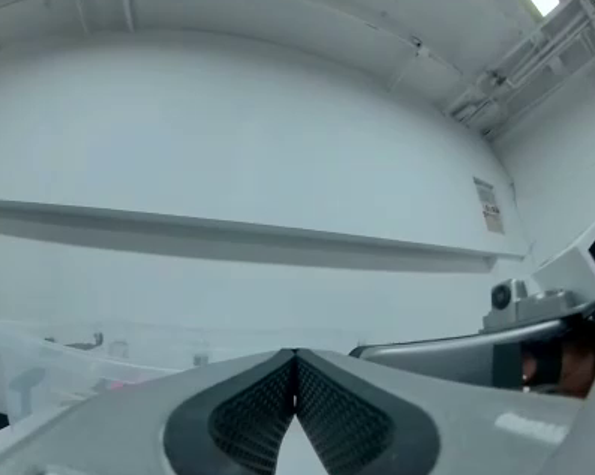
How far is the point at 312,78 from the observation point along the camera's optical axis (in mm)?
1521

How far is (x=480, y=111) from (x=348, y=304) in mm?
2640

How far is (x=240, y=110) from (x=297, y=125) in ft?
1.176

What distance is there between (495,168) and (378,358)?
320.0 centimetres

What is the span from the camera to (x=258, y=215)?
3.533 feet

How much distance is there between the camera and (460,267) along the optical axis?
1609 millimetres

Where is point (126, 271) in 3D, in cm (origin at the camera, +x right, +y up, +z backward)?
(-83.1, -16.7, -94.4)

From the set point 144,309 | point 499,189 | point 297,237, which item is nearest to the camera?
point 144,309

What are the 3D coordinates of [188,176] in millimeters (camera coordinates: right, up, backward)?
(-535, 302, -1027)

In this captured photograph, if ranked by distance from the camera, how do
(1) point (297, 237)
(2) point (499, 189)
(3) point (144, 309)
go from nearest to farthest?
1. (3) point (144, 309)
2. (1) point (297, 237)
3. (2) point (499, 189)

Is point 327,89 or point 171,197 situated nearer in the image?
point 171,197

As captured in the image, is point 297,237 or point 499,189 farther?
point 499,189

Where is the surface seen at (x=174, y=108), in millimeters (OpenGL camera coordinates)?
(-707, 745, -1110)

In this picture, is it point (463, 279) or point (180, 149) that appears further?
point (463, 279)

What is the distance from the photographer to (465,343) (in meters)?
0.082

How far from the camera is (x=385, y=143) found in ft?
5.040

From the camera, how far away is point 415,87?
189.4cm

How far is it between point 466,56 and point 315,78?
155.2 cm

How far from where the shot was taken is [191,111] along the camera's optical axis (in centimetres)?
113.7

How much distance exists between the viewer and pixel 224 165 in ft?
3.605

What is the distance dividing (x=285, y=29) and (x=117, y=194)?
173.0cm

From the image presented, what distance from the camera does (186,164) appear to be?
1042 mm

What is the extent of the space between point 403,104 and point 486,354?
2348mm
